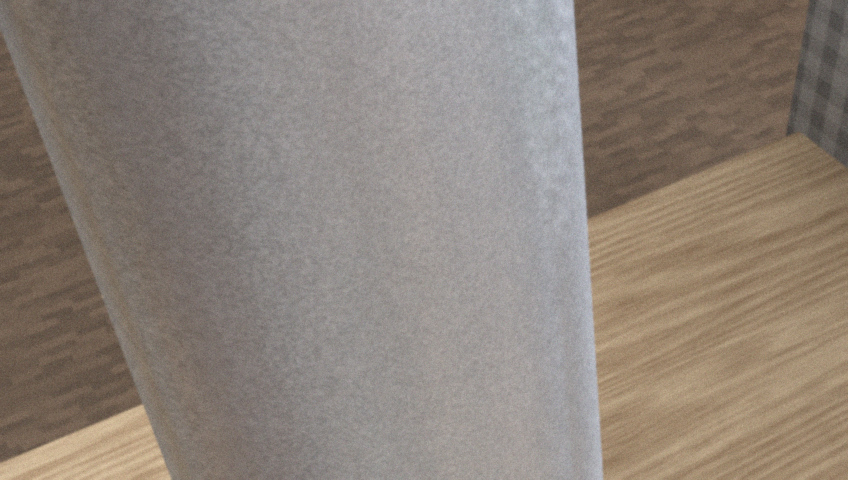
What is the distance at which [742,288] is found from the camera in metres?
0.94

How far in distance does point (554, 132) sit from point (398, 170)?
32mm

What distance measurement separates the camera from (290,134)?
0.19 meters

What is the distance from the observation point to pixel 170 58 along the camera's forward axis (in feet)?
0.61

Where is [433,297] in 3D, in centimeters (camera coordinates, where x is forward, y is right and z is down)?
(21.9, 0.1, 0.8)

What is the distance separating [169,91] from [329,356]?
0.05 meters

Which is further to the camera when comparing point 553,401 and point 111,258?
point 553,401

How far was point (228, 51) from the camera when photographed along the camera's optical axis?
0.604 ft

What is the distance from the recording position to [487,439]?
24.4 centimetres

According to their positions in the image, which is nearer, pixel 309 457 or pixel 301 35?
pixel 301 35

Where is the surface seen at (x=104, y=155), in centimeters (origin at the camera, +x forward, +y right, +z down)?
(20.5, -4.3, -1.1)

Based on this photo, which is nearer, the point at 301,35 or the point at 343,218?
the point at 301,35

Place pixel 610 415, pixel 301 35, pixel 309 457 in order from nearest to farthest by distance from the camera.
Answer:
pixel 301 35, pixel 309 457, pixel 610 415

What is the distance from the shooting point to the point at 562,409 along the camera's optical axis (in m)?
0.26

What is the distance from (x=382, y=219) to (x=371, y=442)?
4.4 centimetres

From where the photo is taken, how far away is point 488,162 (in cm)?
21.0

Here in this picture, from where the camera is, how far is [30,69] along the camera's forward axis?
0.683 ft

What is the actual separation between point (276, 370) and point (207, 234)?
0.03 metres

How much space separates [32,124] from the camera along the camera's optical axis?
2520 millimetres

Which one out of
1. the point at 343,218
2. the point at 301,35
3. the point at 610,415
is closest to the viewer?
the point at 301,35

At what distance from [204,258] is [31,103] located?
0.04 meters

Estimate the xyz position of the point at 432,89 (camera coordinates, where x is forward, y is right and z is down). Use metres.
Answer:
(0.195, 0.001, -0.019)

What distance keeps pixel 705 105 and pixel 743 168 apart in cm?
153.2
